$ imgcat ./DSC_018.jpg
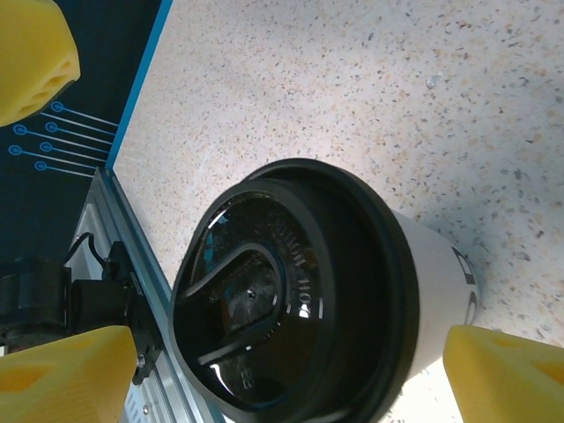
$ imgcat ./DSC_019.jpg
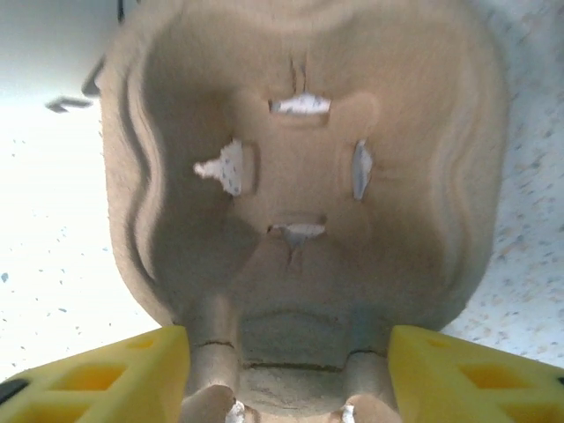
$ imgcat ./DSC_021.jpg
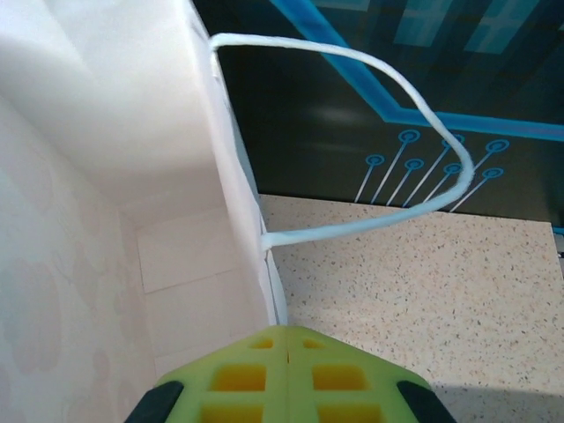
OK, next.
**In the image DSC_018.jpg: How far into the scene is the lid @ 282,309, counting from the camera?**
9.3 centimetres.

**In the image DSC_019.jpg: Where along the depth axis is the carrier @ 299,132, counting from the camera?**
12.8 centimetres.

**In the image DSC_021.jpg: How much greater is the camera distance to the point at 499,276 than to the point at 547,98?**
13.3 centimetres.

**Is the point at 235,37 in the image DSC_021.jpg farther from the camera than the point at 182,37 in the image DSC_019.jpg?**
Yes.

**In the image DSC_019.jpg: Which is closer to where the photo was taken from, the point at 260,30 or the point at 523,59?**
The point at 260,30.

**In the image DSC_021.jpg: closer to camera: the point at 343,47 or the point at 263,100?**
The point at 343,47.

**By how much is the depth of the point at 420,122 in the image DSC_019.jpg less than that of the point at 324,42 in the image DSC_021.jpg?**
11.7 centimetres.

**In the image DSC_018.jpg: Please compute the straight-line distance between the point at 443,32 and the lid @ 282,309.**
19.1 centimetres.

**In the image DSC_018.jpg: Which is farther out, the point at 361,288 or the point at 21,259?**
The point at 21,259.

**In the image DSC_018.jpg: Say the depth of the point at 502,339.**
7.9 centimetres.

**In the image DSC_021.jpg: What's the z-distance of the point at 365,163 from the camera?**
32.9 centimetres.

